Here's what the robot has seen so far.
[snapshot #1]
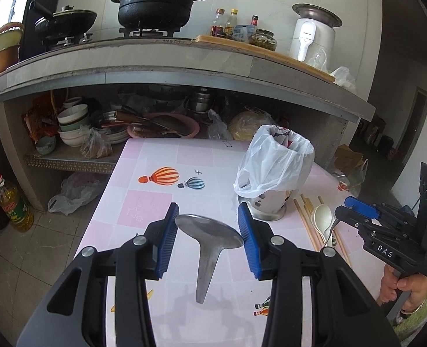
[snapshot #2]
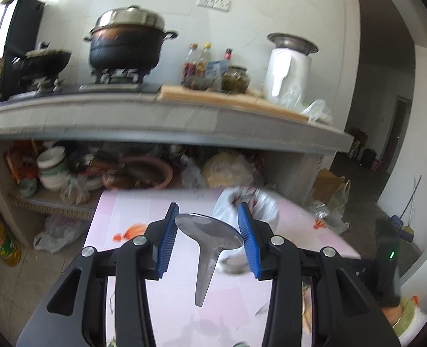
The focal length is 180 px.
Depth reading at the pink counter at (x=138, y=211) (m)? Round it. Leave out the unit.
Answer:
0.45
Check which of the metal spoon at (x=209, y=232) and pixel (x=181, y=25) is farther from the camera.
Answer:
pixel (x=181, y=25)
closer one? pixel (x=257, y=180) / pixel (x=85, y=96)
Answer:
pixel (x=85, y=96)
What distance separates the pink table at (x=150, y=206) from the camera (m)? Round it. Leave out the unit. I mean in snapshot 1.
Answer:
0.33
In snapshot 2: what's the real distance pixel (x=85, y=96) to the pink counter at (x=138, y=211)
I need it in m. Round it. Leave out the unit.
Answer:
0.33
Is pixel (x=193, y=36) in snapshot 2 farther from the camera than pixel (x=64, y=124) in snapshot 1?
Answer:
Yes
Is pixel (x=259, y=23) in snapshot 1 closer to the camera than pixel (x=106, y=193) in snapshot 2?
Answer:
No
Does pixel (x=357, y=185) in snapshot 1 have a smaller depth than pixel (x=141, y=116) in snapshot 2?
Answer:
No
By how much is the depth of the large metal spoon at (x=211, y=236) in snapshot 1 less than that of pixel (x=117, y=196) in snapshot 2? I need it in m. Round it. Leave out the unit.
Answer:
0.37
